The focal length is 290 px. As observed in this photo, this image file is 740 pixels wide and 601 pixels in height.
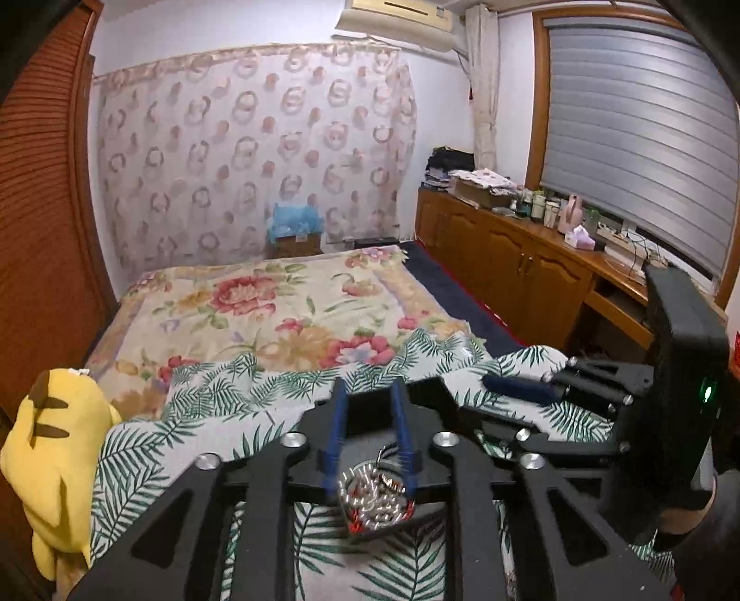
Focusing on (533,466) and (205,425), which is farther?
(205,425)

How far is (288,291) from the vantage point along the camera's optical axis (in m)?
1.072

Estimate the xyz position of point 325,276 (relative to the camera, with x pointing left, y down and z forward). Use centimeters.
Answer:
(18.6, -16.2, 118.9)

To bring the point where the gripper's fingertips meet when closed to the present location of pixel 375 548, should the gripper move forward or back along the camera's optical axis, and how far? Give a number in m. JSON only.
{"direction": "forward", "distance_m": 0.048}

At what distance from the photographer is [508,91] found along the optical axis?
140.0 centimetres

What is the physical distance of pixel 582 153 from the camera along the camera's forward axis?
1164mm

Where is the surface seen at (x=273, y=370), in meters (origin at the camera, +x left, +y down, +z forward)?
(0.252, 0.145, 0.703)

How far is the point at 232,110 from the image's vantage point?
1.311 metres

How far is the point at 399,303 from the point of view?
103.0cm

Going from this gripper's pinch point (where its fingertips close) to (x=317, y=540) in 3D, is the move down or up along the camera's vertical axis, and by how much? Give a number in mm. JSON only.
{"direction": "down", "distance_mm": 156}

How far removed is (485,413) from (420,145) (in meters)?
2.240

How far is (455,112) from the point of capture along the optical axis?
1789mm

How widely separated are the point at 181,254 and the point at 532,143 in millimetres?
2536

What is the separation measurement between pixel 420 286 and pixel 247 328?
2.281ft

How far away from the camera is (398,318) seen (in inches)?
37.26

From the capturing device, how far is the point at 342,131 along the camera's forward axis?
165.9cm

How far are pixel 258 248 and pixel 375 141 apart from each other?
1138 mm

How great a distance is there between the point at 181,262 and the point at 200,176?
0.633 m

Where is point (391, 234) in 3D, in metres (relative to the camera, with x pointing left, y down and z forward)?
(-0.174, -0.631, 2.169)

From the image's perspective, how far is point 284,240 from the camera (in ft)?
5.700

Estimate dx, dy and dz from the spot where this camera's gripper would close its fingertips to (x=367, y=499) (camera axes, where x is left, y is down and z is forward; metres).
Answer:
(0.002, 0.117, 0.069)

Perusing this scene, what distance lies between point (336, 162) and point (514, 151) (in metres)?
1.278

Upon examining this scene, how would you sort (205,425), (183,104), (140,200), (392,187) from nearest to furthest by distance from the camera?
(205,425), (183,104), (140,200), (392,187)

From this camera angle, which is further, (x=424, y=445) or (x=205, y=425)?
(x=205, y=425)

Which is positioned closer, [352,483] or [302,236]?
[352,483]

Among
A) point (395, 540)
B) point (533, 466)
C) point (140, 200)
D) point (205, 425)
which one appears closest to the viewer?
point (533, 466)

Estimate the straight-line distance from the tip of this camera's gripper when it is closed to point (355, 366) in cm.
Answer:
58.0
